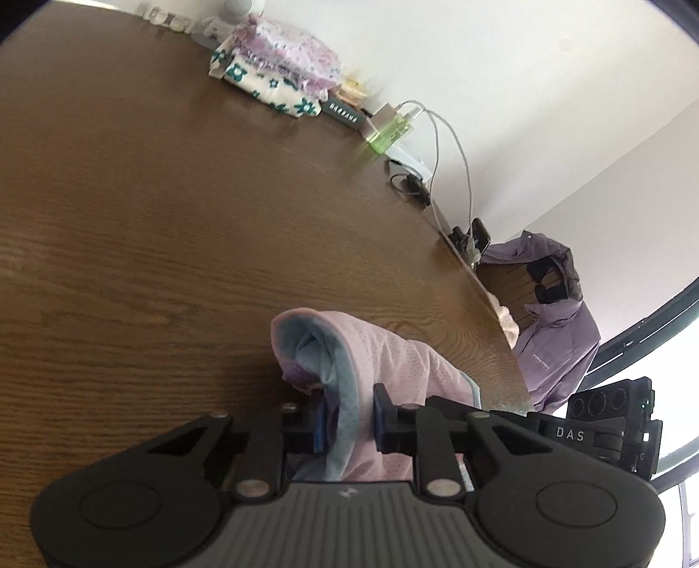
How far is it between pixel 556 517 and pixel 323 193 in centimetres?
33.8

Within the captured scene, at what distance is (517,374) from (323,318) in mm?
475

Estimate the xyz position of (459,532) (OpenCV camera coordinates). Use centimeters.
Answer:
(1.9, 3.8, 4.6)

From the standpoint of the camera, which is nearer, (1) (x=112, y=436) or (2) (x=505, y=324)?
(1) (x=112, y=436)

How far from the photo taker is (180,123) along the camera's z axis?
221 millimetres

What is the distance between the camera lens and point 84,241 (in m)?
0.123

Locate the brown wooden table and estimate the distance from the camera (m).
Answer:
[153, 210], 0.165 m

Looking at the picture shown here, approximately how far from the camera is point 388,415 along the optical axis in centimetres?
10.6

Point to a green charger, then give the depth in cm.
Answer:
[389,131], 56.2 cm

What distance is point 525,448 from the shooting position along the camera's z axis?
75 millimetres

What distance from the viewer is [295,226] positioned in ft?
0.859

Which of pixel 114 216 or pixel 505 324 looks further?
pixel 505 324

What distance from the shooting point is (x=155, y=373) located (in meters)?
0.126

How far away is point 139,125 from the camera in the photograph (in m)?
0.184

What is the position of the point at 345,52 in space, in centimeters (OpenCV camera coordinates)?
(-0.8, -52.6, 49.1)

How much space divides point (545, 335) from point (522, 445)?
880mm

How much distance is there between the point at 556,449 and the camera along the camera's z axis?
67 mm

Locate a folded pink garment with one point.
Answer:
(393,363)

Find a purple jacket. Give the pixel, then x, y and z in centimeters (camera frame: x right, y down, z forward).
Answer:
[555, 332], at (58.6, 4.9, 78.7)

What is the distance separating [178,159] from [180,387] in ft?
0.569

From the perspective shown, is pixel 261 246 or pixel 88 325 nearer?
pixel 88 325
